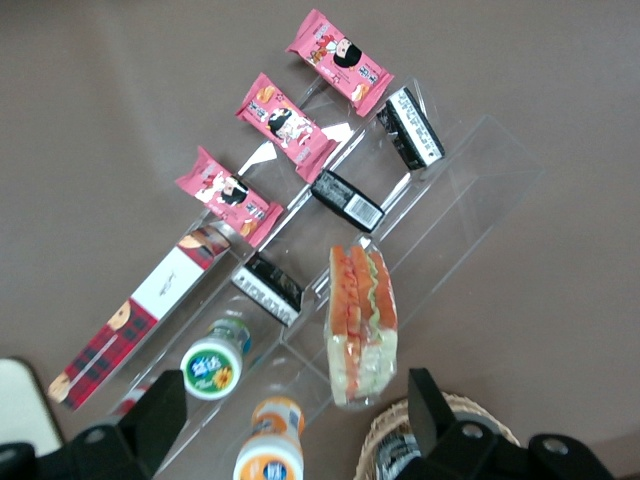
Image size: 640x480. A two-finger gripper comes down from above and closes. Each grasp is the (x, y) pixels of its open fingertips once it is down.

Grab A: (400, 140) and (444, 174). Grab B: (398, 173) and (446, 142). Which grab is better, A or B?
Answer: B

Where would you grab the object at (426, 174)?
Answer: [[377, 141], [450, 160]]

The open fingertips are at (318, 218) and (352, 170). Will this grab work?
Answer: Yes

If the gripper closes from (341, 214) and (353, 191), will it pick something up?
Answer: No

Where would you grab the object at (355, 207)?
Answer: [[330, 223], [361, 181]]

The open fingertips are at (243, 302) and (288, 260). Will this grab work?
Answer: Yes

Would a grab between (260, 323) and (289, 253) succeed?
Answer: Yes

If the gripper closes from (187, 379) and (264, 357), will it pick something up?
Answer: Yes

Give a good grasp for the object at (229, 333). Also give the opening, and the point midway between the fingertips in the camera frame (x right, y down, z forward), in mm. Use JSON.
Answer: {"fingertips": [[187, 335], [251, 376]], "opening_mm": 75, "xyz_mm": [-104, 114, 380]}

